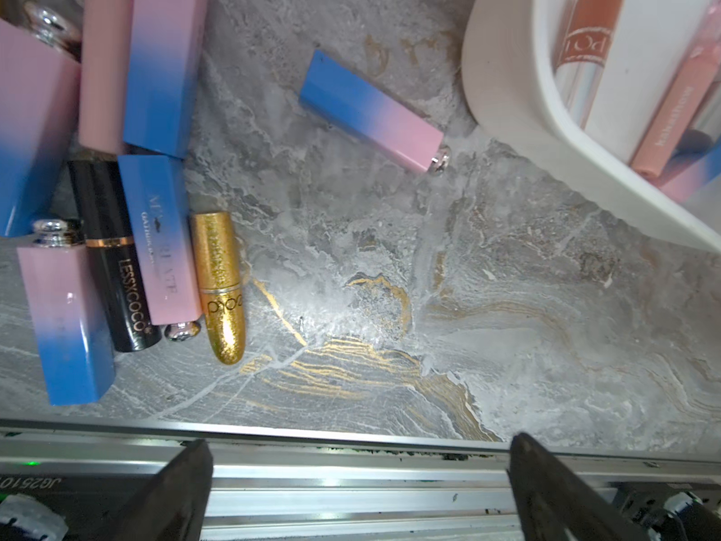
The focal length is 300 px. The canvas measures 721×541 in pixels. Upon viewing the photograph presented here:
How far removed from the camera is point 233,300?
5.79 inches

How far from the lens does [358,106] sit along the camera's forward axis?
0.138 metres

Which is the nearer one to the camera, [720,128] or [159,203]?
[159,203]

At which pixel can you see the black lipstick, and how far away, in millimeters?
(111, 262), 129 millimeters

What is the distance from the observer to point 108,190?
0.124 m

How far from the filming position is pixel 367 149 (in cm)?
16.2

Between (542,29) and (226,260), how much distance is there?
14.8 cm

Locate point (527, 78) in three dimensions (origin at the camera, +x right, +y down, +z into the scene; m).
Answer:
(0.061, -0.065, 0.111)

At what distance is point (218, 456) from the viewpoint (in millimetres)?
185

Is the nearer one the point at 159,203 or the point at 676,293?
the point at 159,203

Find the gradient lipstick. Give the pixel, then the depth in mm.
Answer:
(371, 110), 139 mm

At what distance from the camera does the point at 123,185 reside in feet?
0.405

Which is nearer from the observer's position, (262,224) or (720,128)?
(262,224)

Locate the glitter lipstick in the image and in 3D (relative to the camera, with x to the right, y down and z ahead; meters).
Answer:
(219, 286), at (-0.067, 0.007, 0.143)

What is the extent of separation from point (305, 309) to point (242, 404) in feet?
0.217

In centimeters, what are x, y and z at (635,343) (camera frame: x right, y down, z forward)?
(23.8, 5.9, 26.1)

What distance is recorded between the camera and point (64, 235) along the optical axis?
126 mm

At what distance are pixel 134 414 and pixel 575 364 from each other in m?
0.312

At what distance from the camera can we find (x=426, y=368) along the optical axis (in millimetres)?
207

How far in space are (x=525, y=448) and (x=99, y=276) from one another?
171 mm
